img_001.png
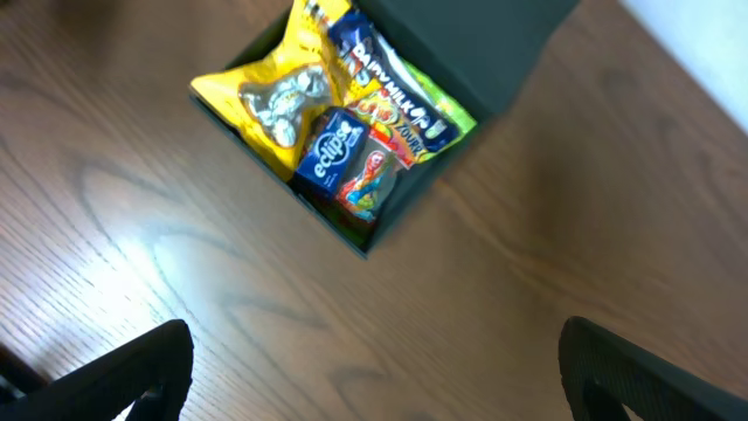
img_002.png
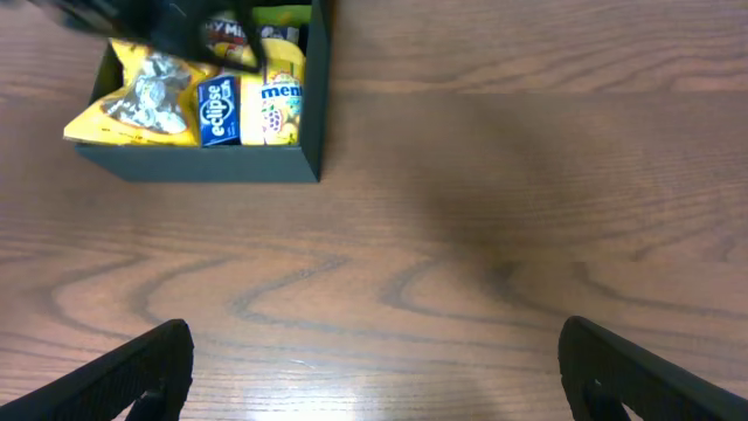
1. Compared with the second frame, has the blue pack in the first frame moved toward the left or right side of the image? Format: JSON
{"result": "right"}
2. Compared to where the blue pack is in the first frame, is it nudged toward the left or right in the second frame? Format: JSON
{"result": "left"}
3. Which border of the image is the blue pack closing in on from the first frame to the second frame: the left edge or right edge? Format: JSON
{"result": "left edge"}
